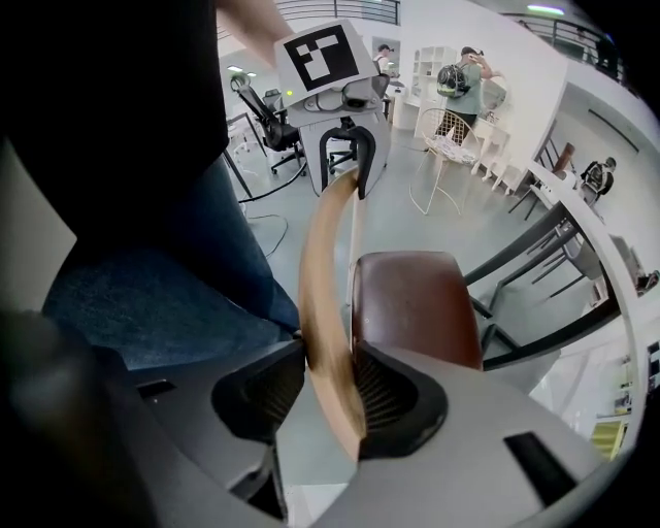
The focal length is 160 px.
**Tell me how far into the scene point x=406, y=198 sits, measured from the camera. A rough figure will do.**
1.23 metres

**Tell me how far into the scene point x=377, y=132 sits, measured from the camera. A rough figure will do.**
0.14 metres

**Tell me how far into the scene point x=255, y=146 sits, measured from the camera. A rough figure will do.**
2.29 metres

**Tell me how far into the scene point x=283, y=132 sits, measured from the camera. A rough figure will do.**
1.11 metres

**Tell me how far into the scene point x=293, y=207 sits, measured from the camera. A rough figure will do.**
1.22 metres

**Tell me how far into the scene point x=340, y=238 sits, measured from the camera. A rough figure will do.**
1.02 metres

